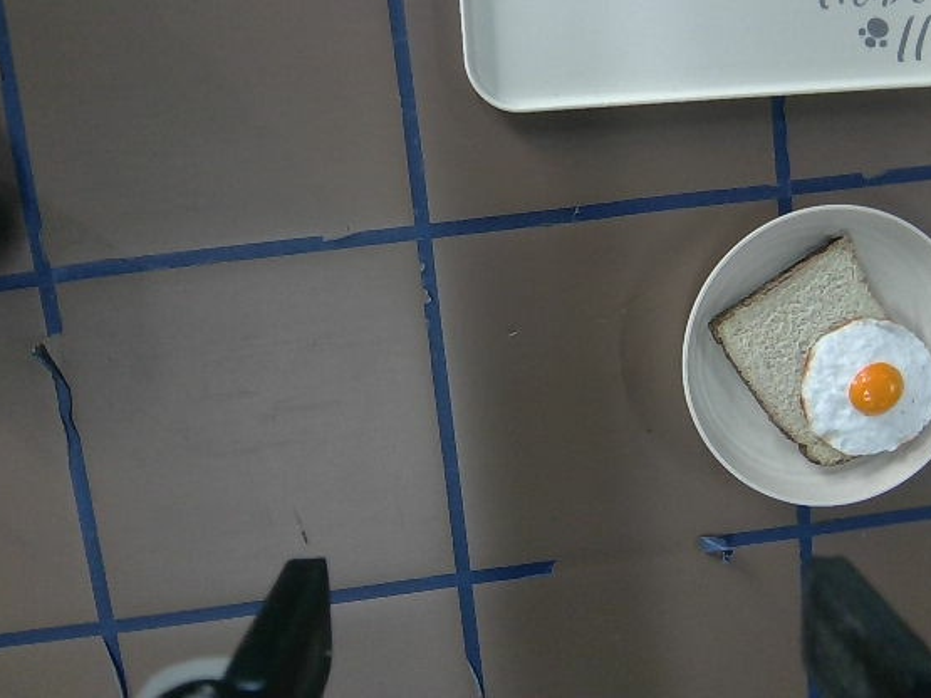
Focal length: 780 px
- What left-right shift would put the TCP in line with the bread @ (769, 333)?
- right by 161 millimeters
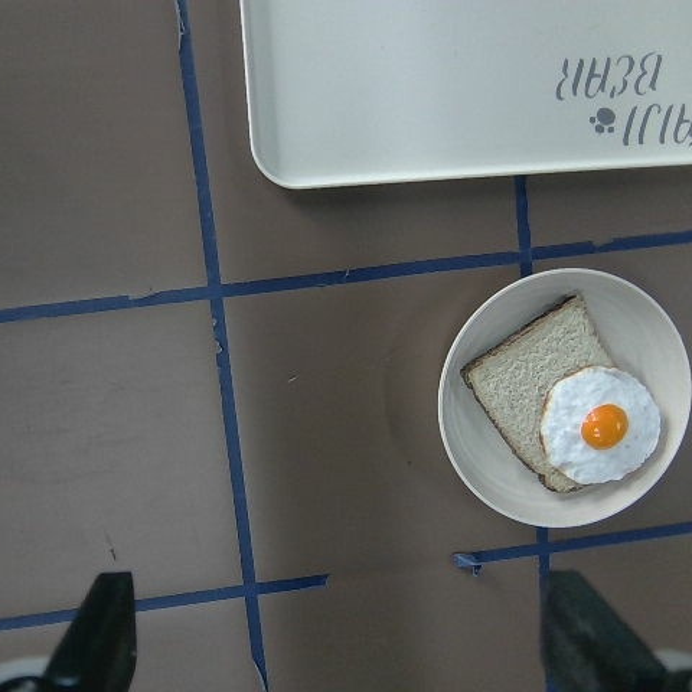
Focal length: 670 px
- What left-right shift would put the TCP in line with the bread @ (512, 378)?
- right by 161 millimeters
